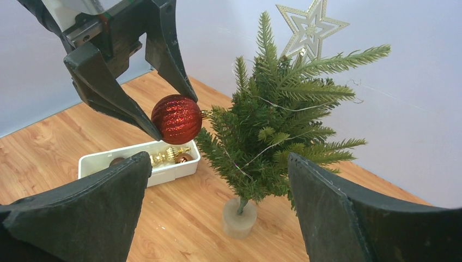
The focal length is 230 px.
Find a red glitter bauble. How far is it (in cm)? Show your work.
Location: (177, 114)
Opposite edges: (165, 97), (190, 140)
Size in the image = √((190 - 165)² + (140 - 97)²) = 50 px
Actual size ≈ 5.4 cm
Distance = focal length · actual size / size in the image = 230 · 5.4 / 50 = 24.8 cm
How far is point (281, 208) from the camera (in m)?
0.57
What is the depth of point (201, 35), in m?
0.81
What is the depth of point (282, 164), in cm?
28.8
